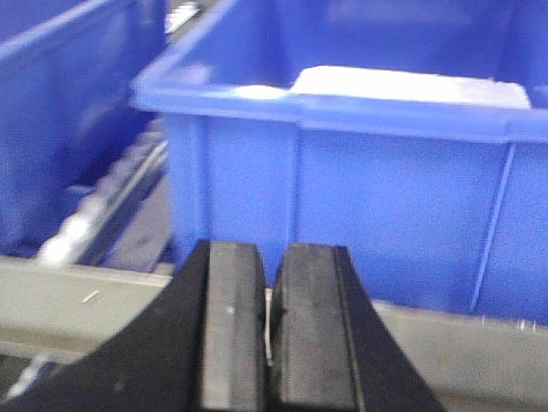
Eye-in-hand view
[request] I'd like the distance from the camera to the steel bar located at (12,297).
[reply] 18.2 inches
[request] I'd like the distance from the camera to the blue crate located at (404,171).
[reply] 15.3 inches
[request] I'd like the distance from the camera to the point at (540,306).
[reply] 17.0 inches
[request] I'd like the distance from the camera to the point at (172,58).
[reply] 16.7 inches
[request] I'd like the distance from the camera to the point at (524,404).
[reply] 17.5 inches
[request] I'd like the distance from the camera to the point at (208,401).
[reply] 3.2 inches
